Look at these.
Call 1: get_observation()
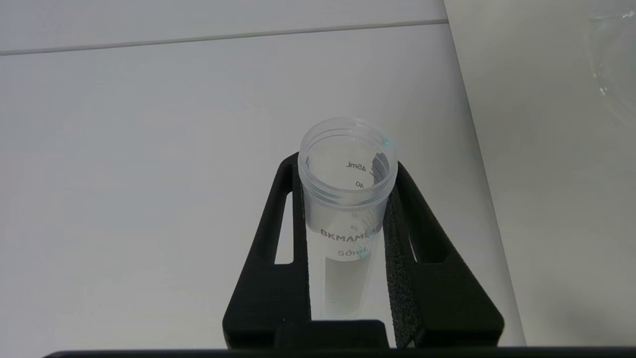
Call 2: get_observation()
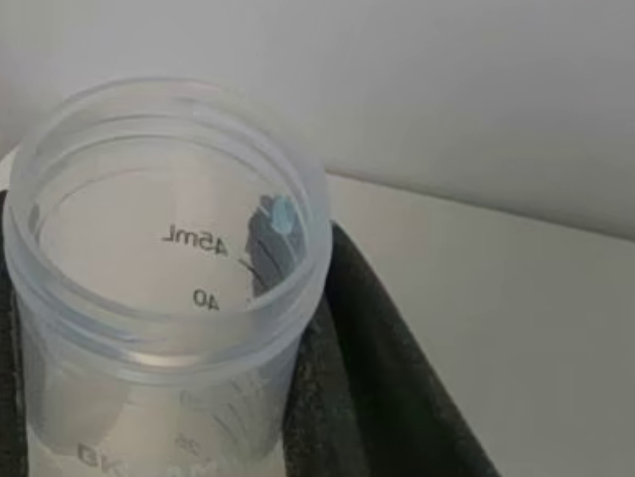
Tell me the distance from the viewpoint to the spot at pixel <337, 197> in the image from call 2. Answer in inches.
12.5in

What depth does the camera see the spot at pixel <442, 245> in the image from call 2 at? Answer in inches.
12.1in

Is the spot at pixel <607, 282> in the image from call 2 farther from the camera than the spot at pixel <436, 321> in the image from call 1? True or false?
true

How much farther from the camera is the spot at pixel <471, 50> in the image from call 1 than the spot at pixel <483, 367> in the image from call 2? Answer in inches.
2.8in

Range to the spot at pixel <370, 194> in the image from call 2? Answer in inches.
12.5in

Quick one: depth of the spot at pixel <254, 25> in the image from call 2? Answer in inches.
11.3in

